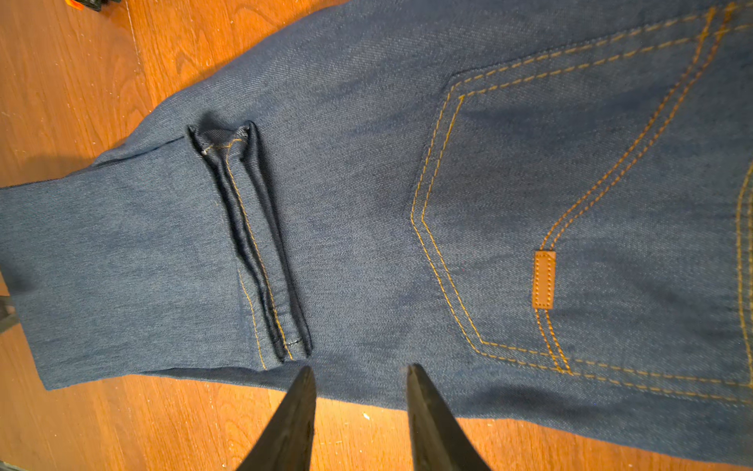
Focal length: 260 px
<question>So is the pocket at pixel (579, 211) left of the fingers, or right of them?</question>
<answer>right</answer>
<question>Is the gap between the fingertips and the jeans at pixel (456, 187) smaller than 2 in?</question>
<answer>No</answer>
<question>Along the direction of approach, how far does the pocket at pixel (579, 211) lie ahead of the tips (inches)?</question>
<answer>That'd be 2.1 in.</answer>
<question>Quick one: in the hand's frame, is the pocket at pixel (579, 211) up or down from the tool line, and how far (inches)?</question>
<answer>You'd move 1.5 in up.</answer>
